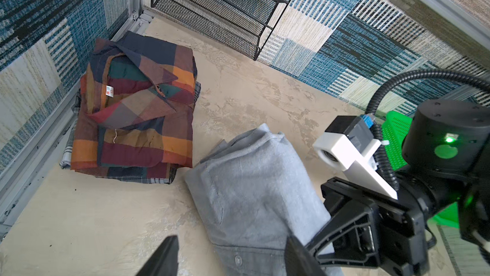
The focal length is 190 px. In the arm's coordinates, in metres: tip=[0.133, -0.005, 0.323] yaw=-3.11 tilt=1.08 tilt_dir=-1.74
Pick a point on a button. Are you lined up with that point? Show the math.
Button: pixel (238, 258)
Where the gripper would land, going straight down: (164, 265)
Error right in the picture ~ 0.077 m
Error up in the picture ~ 0.004 m
Picture right, in the arm's axes = (cos(yaw), sin(yaw)) = (cos(-3.11), sin(-3.11)) = (-1.000, -0.032)
Picture up, in the arm's axes = (-sin(yaw), cos(yaw)) = (0.032, -1.000)
Move = error right * picture right + error up * picture up = 0.077 * (-1.000, -0.032) + 0.004 * (0.032, -1.000) = (-0.077, -0.006) m
Goal = tip + move = (0.133, -0.005) + (-0.077, -0.006) = (0.056, -0.011) m
Distance to move = sqrt((-0.077)**2 + (-0.006)**2) = 0.077 m
Lined up (within 0.02 m)? 0.077 >= 0.02, so no
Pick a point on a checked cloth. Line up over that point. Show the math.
Checked cloth: pixel (66, 155)
Where the gripper would land, going straight down: (164, 265)
Error right in the picture ~ -0.191 m
Error up in the picture ~ 0.149 m
Picture right, in the arm's axes = (cos(yaw), sin(yaw)) = (cos(-3.11), sin(-3.11)) = (-1.000, -0.032)
Picture up, in the arm's axes = (-sin(yaw), cos(yaw)) = (0.032, -1.000)
Move = error right * picture right + error up * picture up = -0.191 * (-1.000, -0.032) + 0.149 * (0.032, -1.000) = (0.196, -0.143) m
Goal = tip + move = (0.133, -0.005) + (0.196, -0.143) = (0.329, -0.148) m
Distance to move = sqrt(0.196**2 + (-0.143)**2) = 0.243 m
Lined up already (within 0.02 m)? 0.243 >= 0.02, so no
